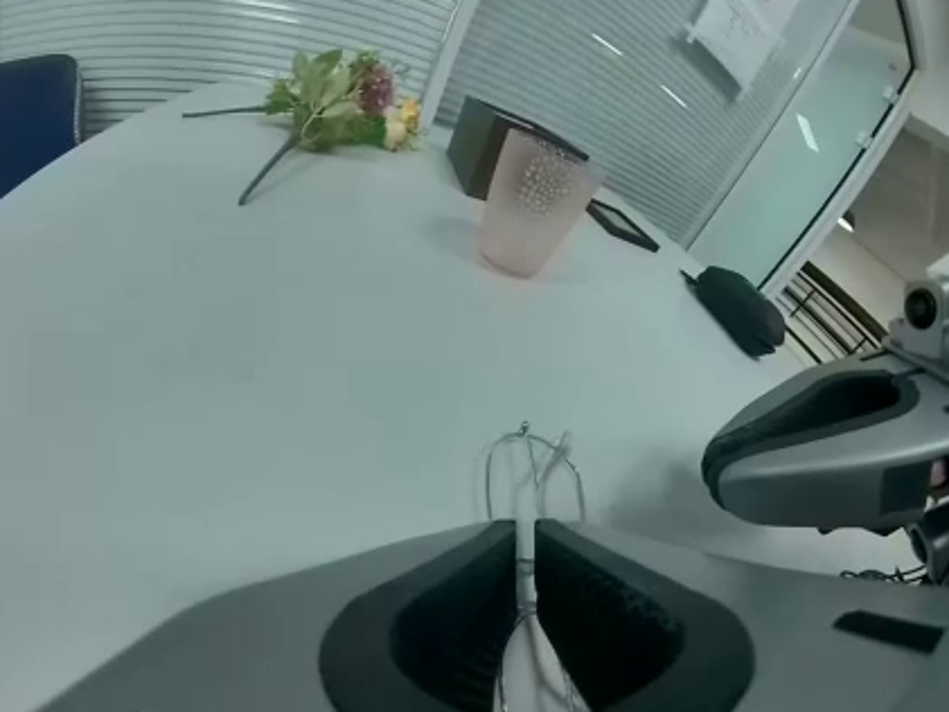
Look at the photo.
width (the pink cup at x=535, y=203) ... 0.07 m
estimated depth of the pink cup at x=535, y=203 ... 0.22 m
